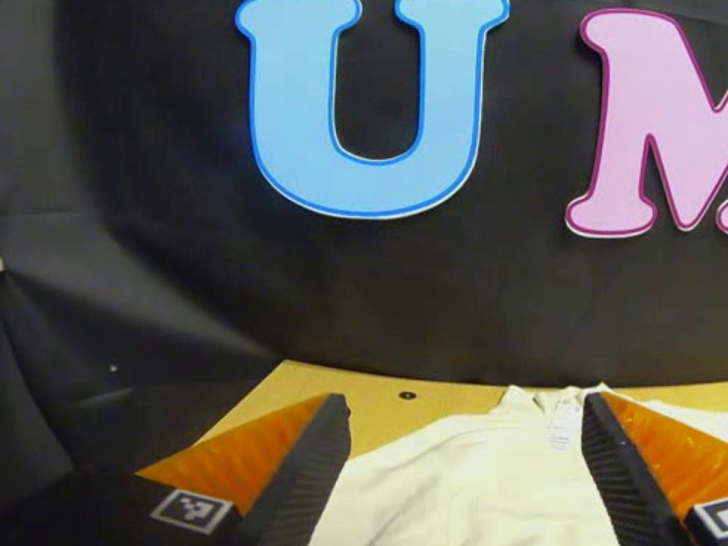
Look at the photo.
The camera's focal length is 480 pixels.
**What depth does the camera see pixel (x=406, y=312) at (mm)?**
In camera coordinates, pixel (x=406, y=312) has a depth of 656mm.

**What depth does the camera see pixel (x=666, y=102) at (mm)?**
In camera coordinates, pixel (x=666, y=102) has a depth of 409mm.

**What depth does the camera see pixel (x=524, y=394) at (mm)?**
In camera coordinates, pixel (x=524, y=394) has a depth of 655mm.

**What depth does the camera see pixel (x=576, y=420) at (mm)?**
In camera coordinates, pixel (x=576, y=420) has a depth of 558mm.

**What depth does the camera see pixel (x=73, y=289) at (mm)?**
In camera coordinates, pixel (x=73, y=289) has a depth of 677mm.

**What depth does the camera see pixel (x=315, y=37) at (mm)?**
In camera coordinates, pixel (x=315, y=37) has a depth of 492mm.

